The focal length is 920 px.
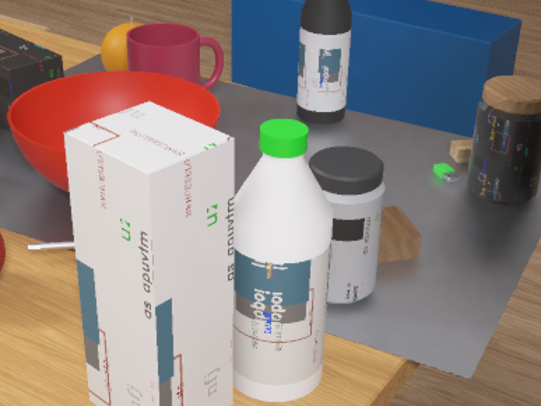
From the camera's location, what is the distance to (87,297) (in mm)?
580

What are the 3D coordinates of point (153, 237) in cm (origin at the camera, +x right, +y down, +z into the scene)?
(-6.5, 1.9, 50.8)

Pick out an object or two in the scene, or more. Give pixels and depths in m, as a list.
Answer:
- box [154, 268]: 0.518 m
- bottle [325, 46]: 0.995 m
- jar [510, 139]: 0.847 m

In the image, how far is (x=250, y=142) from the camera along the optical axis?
39.13 inches

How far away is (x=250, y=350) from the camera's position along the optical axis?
2.023 feet

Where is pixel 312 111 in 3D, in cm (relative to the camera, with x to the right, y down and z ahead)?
(4.7, -10.3, 103.5)

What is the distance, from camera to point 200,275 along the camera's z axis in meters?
0.55

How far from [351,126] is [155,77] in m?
0.23

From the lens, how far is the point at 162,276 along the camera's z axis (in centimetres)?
52.6

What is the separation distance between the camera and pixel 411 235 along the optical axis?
31.02 inches

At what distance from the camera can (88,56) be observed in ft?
3.96

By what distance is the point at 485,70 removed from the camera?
214.1cm
